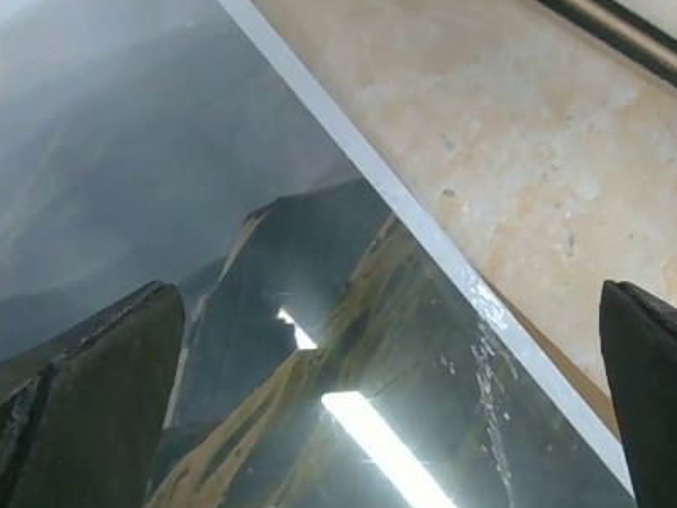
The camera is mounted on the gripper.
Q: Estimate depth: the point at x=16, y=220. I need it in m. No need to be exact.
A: 0.33 meters
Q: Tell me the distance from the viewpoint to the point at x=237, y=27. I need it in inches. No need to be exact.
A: 14 inches
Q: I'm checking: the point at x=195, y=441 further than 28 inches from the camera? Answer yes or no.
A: no
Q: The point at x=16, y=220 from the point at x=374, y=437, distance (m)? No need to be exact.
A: 0.19 meters
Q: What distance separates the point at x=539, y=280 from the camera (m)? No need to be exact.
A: 0.36 meters
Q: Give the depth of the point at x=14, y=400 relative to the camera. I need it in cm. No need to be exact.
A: 9 centimeters
